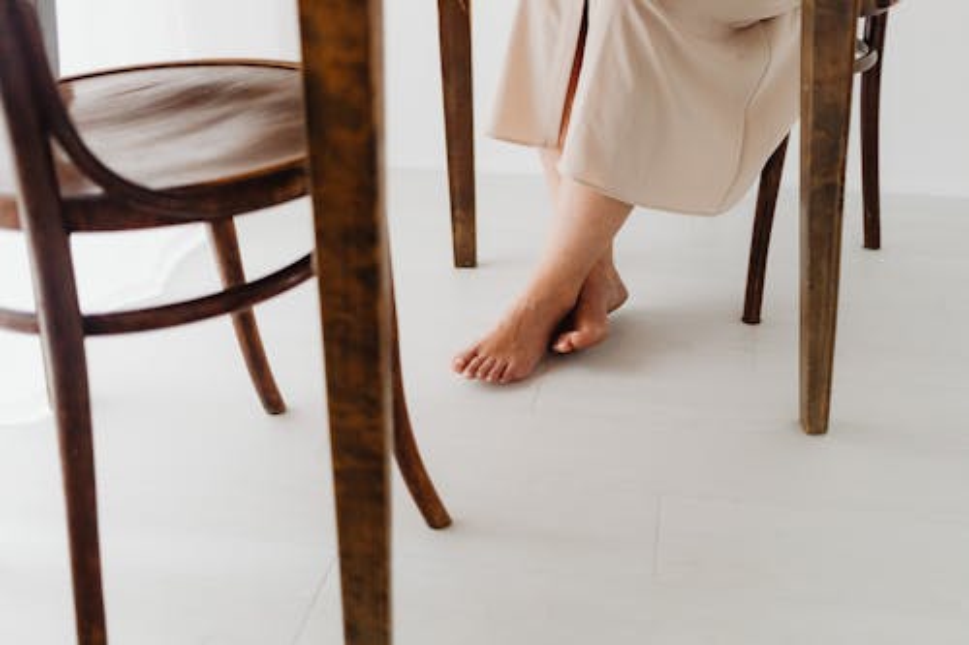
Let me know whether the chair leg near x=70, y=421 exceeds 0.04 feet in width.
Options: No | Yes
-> Yes
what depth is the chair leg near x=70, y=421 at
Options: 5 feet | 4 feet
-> 5 feet
